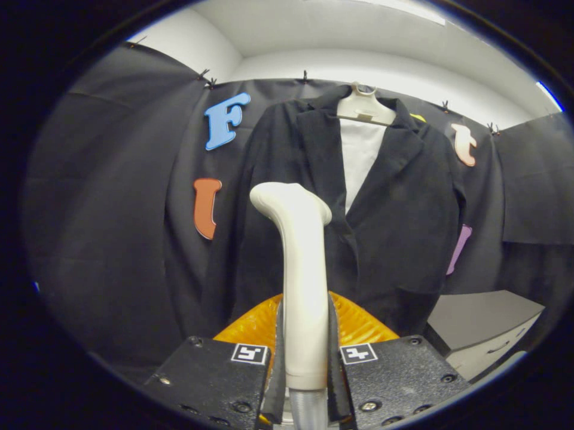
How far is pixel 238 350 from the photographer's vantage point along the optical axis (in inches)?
2.38

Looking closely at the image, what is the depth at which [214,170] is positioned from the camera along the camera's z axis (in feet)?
2.479

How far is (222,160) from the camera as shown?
751 mm

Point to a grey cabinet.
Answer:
(483, 328)

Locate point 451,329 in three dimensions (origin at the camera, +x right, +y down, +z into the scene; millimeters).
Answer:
(321, 265, 216)

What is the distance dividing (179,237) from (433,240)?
33.28 inches

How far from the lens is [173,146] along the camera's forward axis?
0.696m

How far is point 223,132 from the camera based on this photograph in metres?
0.747

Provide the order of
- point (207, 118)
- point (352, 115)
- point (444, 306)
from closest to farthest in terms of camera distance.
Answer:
point (352, 115), point (444, 306), point (207, 118)

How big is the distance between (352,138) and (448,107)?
3.164 ft

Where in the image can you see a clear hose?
(307, 409)

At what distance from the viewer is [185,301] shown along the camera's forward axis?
0.775 meters

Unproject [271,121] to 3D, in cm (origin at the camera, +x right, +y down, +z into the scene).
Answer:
(-3.0, -18.1, 29.6)

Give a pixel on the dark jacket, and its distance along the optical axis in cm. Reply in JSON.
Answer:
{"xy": [399, 227], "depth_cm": 24.1}

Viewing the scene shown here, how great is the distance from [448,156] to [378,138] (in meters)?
0.156

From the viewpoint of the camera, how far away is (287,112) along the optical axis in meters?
0.291

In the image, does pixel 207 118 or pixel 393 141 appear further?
pixel 207 118

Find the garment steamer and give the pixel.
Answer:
[299,263]

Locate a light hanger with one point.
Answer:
[363,107]

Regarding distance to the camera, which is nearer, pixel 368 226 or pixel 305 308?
pixel 305 308

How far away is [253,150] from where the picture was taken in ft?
0.959

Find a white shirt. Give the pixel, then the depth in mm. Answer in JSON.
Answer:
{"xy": [360, 155], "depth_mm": 265}

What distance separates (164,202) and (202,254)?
299 millimetres
